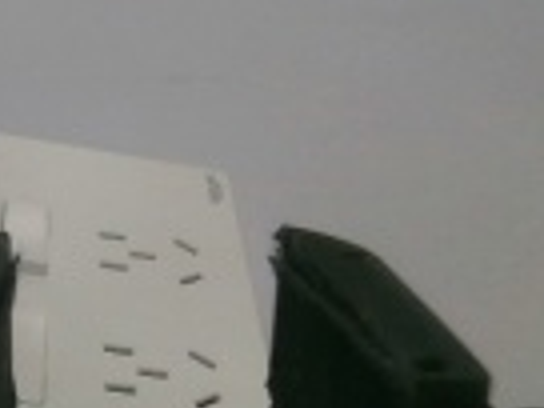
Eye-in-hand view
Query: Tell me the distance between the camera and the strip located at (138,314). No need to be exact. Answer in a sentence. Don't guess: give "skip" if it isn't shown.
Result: The camera sees the strip located at (138,314) at a depth of 24 centimeters.
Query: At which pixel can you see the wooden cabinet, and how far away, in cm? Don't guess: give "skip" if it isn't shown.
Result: skip
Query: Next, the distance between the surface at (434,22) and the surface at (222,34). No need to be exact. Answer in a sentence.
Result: Between the surface at (434,22) and the surface at (222,34), the distance is 15 centimeters.
